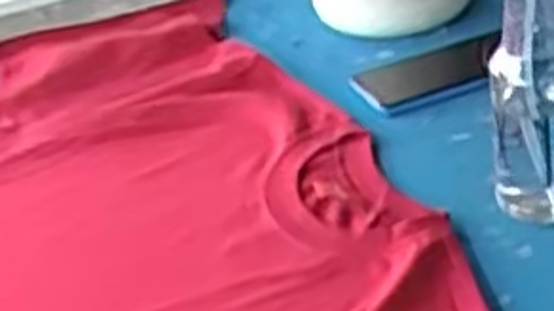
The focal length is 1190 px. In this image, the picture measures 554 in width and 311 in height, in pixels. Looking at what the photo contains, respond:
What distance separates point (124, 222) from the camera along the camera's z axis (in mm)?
892

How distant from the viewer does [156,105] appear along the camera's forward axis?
1054mm

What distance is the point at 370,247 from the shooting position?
82.1cm

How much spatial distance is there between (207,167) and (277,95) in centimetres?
11.1

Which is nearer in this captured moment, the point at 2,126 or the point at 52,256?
the point at 52,256

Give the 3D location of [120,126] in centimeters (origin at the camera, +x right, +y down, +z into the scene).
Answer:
(-13.0, -2.4, 103.0)

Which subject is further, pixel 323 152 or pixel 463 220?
pixel 323 152

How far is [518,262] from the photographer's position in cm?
80.1

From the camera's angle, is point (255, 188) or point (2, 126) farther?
point (2, 126)

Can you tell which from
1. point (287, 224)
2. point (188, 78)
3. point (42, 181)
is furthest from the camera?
point (188, 78)

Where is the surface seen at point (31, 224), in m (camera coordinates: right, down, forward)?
(-0.180, 0.051, 0.913)

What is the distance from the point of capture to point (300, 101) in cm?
102.6

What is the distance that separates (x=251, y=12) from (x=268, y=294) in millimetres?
463

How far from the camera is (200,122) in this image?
3.385ft

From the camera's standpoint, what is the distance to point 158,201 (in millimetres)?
922

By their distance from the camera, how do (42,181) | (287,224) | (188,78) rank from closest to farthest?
1. (287,224)
2. (42,181)
3. (188,78)

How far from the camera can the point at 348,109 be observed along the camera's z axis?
3.344ft

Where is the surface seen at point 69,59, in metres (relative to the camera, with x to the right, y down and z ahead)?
(-0.187, -0.087, 1.124)

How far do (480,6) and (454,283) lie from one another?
0.456 m

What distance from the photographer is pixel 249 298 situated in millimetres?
801

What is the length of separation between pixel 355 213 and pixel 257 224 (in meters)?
0.072

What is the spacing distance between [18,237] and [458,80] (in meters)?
0.372

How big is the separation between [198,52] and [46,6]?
170 millimetres
